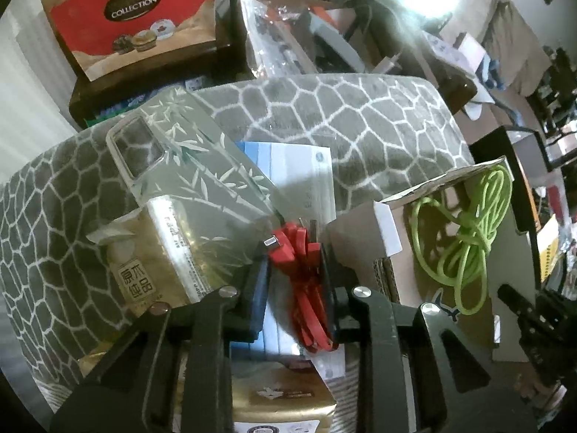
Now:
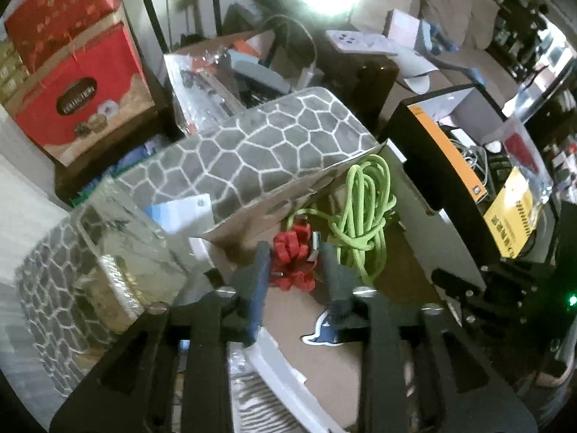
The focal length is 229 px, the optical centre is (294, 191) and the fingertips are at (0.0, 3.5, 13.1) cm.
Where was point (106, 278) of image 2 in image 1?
[154, 233]
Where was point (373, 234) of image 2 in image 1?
[492, 239]
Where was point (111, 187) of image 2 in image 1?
[181, 99]
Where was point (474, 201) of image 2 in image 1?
[536, 232]
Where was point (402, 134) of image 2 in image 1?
[494, 154]
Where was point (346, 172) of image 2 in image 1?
[481, 175]
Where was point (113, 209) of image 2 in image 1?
[180, 130]
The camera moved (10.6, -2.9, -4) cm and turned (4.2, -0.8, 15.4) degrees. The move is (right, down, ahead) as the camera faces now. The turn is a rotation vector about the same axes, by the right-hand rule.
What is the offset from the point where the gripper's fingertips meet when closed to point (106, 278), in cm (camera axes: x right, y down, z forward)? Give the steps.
Same point in image 1: (154, 233)
Lens distortion: too large to triangulate
Estimated depth ≈ 13.9 cm
Right of the camera ≈ -16.5 cm
Down from the camera ≈ 7.7 cm
Offset = (right, down, depth) − fingertips = (-16.5, 7.7, 13.9) − (0.0, 3.5, 13.1) = (-16.5, 4.2, 0.8) cm
Would the fingertips close on that exact spot? no
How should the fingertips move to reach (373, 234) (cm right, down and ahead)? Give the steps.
Same point in image 1: (492, 239)
Lens distortion: too large to triangulate
Estimated depth ≈ 16.3 cm
Right of the camera ≈ 6.0 cm
Down from the camera ≈ 3.2 cm
Offset = (right, down, depth) − fingertips = (6.0, 3.2, 16.3) − (0.0, 3.5, 13.1) = (6.0, -0.3, 3.2) cm
Would the fingertips close on that exact spot? no
